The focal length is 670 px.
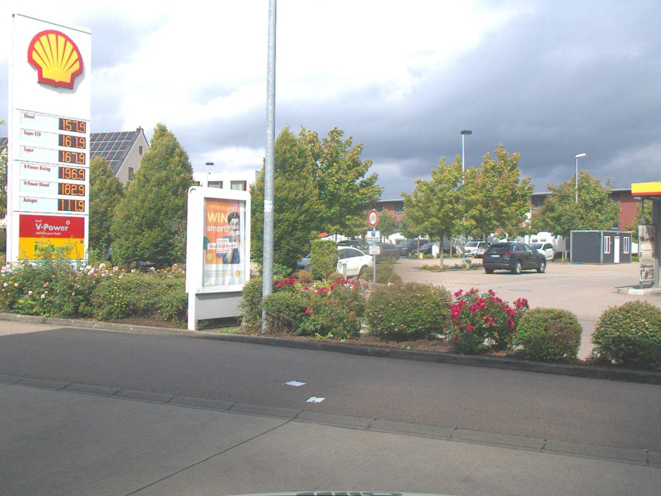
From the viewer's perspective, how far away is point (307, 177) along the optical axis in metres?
27.1

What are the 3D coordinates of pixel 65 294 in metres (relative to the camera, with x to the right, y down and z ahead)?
(-5.63, 0.95, 14.01)

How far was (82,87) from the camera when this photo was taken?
1769 centimetres

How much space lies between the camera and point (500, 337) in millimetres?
9533

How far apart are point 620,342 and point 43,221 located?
1399 centimetres

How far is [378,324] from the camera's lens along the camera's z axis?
10.6 meters

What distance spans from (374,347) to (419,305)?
0.97 meters

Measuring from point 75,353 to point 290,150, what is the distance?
58.9 feet

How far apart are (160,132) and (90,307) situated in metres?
21.0

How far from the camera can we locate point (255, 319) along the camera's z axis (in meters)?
13.0

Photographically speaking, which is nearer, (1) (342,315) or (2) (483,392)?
(2) (483,392)

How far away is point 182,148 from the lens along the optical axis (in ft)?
111

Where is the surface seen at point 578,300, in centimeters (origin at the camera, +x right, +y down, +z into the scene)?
(767, 154, 2082)

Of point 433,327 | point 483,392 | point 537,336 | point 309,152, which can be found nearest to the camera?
point 483,392

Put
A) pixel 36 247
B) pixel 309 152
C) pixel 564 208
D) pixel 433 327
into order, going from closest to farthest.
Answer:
1. pixel 433 327
2. pixel 36 247
3. pixel 309 152
4. pixel 564 208

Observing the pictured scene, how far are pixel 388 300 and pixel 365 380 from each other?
2.56m

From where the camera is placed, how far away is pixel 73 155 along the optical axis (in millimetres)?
17512

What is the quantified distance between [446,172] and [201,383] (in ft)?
109

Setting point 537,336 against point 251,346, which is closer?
point 537,336

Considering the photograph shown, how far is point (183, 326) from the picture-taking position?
13440mm

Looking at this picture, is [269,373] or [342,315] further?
[342,315]

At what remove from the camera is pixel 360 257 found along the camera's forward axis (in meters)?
30.4

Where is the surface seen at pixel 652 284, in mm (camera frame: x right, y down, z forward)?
(12305, 1330, 25849)
